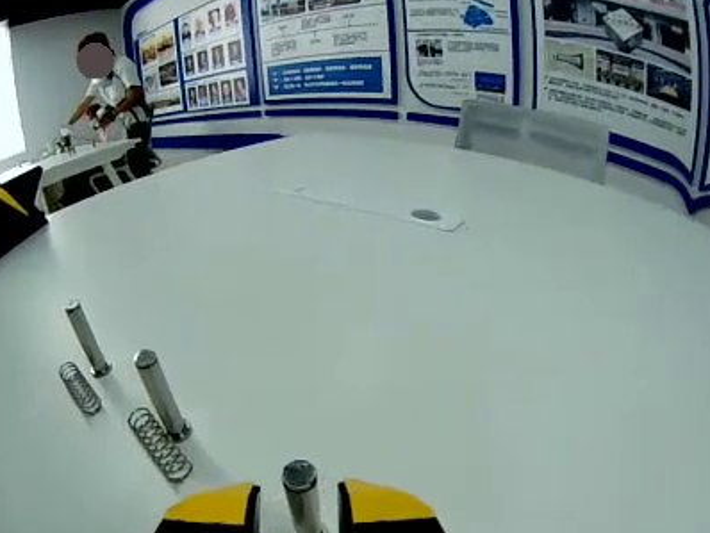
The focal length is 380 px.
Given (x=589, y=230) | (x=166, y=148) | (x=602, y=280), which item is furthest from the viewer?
(x=166, y=148)

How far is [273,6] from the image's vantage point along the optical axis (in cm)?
230.3

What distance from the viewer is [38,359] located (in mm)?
219

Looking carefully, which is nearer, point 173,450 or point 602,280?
point 173,450

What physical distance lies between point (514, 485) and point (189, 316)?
0.26m

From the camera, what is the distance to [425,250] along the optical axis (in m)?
0.39

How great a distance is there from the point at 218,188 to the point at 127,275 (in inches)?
12.61

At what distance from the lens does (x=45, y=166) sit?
65.06 inches

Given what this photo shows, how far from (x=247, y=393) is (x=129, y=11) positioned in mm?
5109

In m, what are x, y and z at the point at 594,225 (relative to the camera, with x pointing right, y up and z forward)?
(0.376, 0.073, 0.499)

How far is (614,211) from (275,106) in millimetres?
2662

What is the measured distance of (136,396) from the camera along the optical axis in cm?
19.8

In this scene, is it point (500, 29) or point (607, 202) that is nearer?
point (607, 202)

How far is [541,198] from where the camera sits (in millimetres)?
598

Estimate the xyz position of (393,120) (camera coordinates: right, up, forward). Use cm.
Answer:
(26.3, 92.9, 226.4)

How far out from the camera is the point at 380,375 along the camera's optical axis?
22.5cm

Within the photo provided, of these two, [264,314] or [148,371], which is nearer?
[148,371]

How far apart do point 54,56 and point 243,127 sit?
272.7cm

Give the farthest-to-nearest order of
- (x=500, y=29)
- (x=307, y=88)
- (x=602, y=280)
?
1. (x=307, y=88)
2. (x=500, y=29)
3. (x=602, y=280)

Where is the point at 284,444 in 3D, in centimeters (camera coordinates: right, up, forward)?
(-3.5, -9.2, 17.6)

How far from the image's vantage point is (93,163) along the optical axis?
5.661 feet

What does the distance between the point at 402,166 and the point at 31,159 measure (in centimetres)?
441.5

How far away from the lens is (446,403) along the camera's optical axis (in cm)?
20.3
